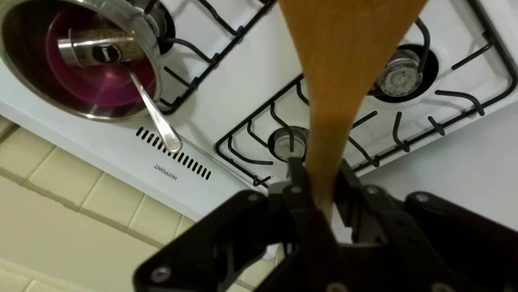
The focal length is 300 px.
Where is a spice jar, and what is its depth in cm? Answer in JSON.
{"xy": [105, 48], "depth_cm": 34.3}
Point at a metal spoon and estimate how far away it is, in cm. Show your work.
Location: (157, 121)
Endpoints: (128, 71), (178, 152)
Span in the image = sqrt((178 - 128)^2 + (152 - 71)^2) = 95 px
Real span ≈ 12.0 cm
Distance from the camera = focal length * real span / span in the image = 300 * 12.0 / 95 = 37.9 cm
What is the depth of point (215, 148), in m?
0.584
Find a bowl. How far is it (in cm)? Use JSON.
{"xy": [95, 116], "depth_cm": 40.2}
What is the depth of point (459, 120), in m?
0.471
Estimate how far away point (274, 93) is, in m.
0.485
